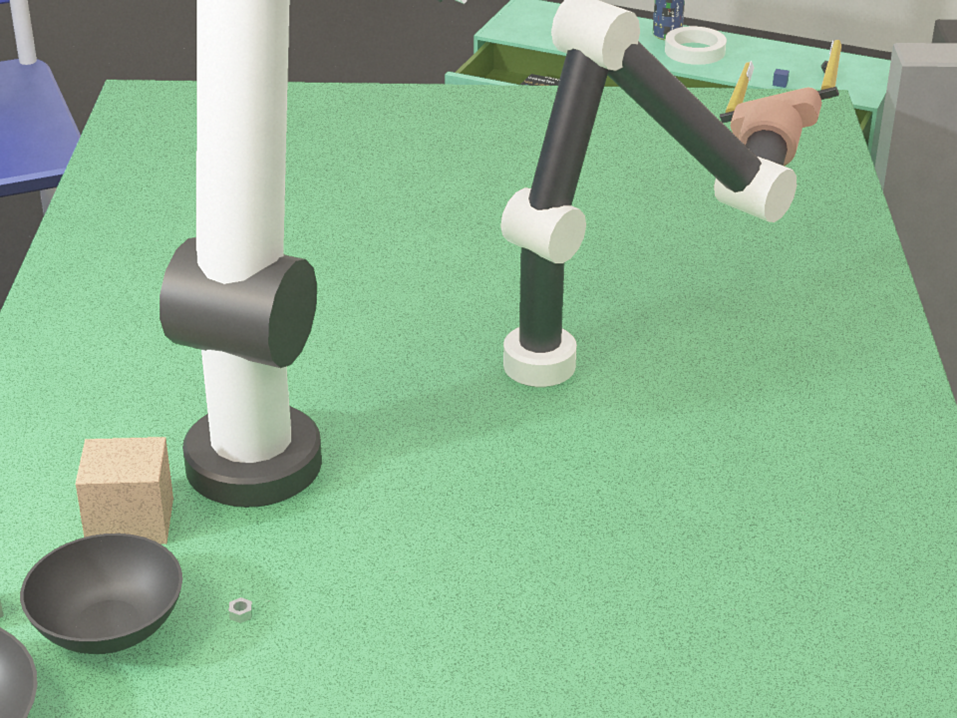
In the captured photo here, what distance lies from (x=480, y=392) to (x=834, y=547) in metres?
0.406

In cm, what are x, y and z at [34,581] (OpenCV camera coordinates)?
(-38.3, 19.2, 150.2)

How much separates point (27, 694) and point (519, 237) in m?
0.649

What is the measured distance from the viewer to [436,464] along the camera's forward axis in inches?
66.96

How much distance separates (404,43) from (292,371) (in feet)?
7.697

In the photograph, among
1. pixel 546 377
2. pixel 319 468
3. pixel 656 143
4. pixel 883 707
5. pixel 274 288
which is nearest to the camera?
pixel 883 707

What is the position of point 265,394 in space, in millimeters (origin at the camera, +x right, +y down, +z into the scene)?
(-196, 33, 1608)

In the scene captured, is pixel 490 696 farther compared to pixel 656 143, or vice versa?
pixel 656 143

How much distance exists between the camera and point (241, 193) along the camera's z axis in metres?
1.505

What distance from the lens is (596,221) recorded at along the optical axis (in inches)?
82.28

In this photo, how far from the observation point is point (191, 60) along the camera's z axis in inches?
156.43

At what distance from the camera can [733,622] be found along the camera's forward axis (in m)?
1.518

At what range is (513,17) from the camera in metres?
3.154

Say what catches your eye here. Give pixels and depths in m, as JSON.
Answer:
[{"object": "nut", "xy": [242, 606], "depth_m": 1.527}]

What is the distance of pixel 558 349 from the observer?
1803mm

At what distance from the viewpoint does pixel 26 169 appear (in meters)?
2.581

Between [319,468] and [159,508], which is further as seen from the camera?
[319,468]

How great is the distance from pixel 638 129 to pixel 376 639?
1.005m
